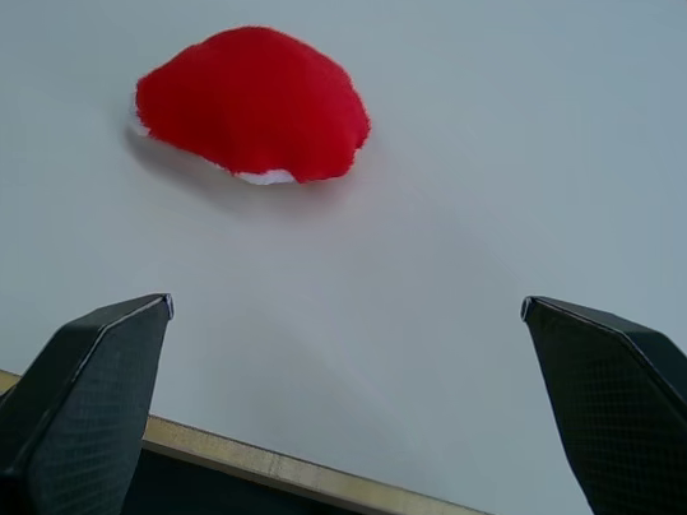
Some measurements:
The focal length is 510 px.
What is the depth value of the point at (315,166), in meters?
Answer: The depth is 0.192 meters.
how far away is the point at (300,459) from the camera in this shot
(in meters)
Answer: Around 0.159 meters.
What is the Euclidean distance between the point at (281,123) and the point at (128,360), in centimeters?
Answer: Straight line: 12.8 centimeters.
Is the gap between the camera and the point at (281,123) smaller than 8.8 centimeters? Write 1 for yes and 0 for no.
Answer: 0
